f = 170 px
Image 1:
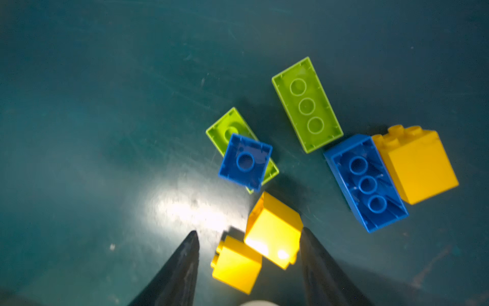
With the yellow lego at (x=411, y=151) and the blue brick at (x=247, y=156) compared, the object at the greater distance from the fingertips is the yellow lego.
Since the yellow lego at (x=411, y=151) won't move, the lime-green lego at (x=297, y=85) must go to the right in the image to meet it.
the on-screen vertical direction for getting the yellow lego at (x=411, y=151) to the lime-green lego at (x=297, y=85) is up
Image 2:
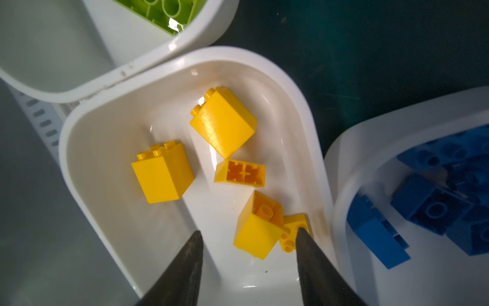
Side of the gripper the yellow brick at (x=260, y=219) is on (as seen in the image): right
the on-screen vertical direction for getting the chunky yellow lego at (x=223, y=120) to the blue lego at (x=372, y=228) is down
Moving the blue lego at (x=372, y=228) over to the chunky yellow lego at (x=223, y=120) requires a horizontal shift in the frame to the left.
